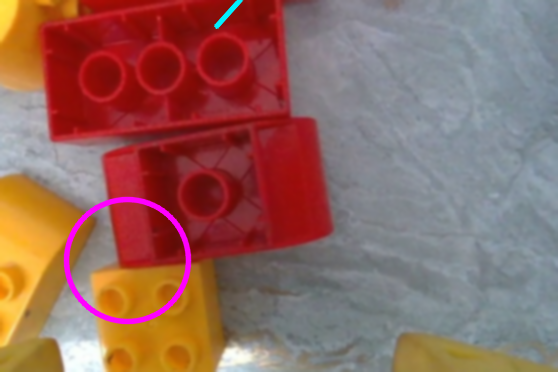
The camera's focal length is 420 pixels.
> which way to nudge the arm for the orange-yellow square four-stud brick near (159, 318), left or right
left
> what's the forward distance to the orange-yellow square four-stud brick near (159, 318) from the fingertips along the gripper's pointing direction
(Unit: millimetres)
21 millimetres
